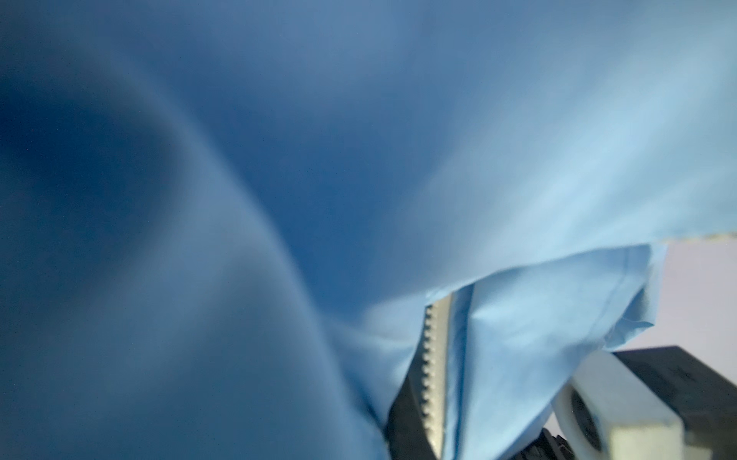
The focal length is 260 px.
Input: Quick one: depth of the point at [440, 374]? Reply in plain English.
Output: Seen from the camera, the point at [440, 374] lies at a depth of 10.0 centimeters.
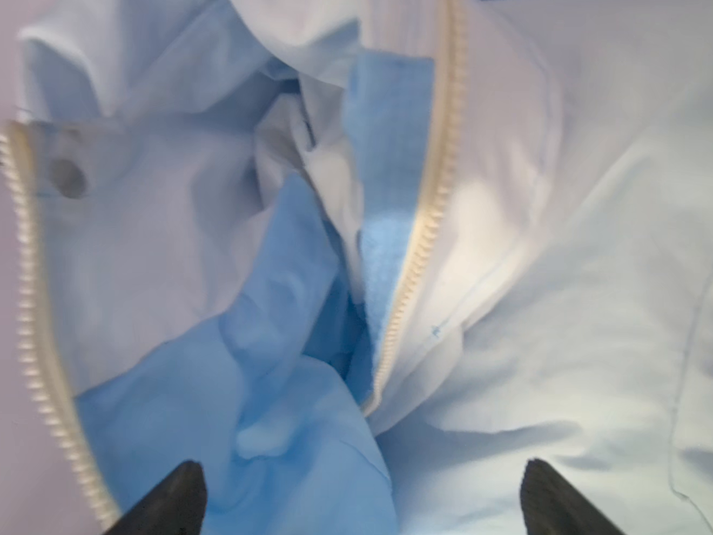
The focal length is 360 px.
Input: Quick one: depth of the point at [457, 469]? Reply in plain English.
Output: Seen from the camera, the point at [457, 469] lies at a depth of 22.1 centimeters.
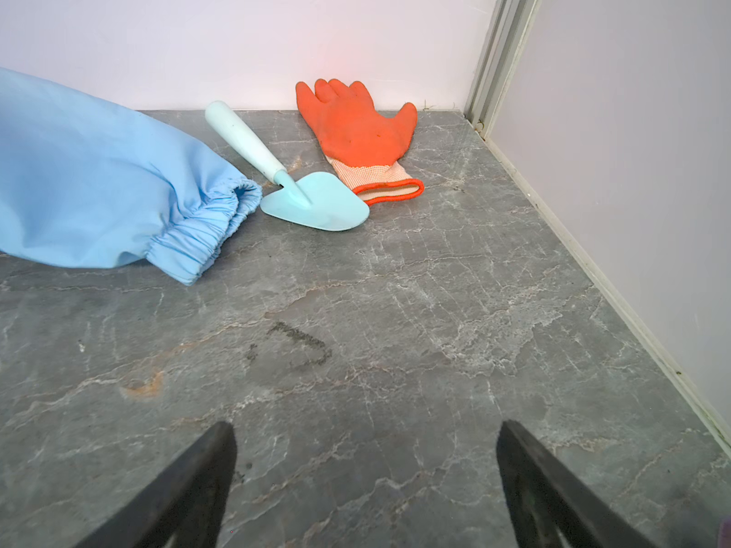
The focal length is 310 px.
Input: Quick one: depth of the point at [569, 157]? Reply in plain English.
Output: Seen from the camera, the point at [569, 157] lies at a depth of 30.8 centimeters.
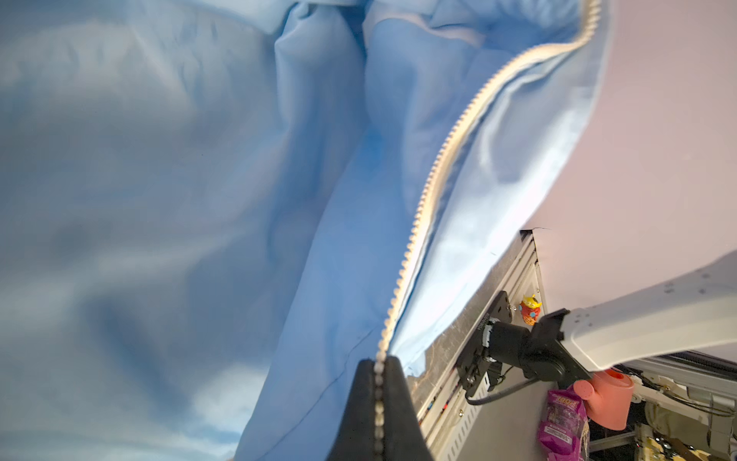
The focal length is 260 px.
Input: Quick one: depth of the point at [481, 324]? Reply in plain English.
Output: Seen from the camera, the point at [481, 324] lies at a depth of 44.6 centimeters.
